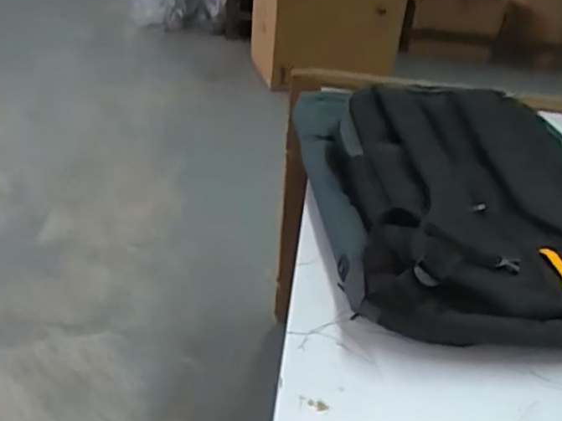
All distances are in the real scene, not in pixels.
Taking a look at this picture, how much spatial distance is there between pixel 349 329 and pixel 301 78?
602 mm

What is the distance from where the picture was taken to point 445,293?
60.7 centimetres

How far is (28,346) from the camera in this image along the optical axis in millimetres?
1835

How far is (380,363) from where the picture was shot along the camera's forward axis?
2.054 feet

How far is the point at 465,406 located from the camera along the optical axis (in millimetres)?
584

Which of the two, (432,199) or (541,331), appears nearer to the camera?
(541,331)

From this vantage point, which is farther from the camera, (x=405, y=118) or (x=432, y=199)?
(x=405, y=118)

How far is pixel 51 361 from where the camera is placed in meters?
1.741

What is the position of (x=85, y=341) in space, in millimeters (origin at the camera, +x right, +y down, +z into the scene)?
(-562, 378, 1815)

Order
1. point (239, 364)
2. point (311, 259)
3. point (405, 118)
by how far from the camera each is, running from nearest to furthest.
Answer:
point (311, 259)
point (405, 118)
point (239, 364)

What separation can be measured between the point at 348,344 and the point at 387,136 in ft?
1.025

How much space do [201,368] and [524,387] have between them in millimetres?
1220

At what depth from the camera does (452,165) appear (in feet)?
2.669

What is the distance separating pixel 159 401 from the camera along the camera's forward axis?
162.2 centimetres

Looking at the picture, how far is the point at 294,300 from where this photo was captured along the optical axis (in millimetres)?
690

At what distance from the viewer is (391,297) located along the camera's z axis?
0.603m

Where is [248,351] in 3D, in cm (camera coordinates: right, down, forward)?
(-9.2, 39.8, 179.9)

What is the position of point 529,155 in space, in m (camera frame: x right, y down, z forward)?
(0.317, -0.069, 0.849)

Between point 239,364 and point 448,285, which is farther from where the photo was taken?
point 239,364

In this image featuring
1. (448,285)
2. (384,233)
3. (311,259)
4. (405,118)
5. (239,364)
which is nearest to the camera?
(448,285)

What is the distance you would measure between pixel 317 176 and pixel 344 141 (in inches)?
2.30

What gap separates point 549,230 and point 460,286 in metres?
0.196

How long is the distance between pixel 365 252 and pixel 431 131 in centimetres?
26.8
